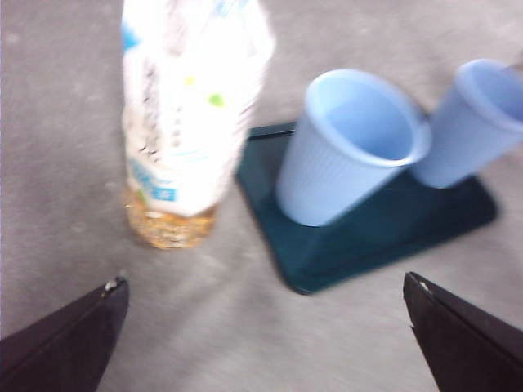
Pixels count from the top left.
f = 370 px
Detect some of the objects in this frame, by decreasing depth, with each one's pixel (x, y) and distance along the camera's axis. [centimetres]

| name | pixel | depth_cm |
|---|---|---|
| dark green tray | [406, 217] | 35.4 |
| light blue cup | [480, 118] | 30.7 |
| light blue cup | [355, 131] | 30.0 |
| plastic bottle | [194, 70] | 14.4 |

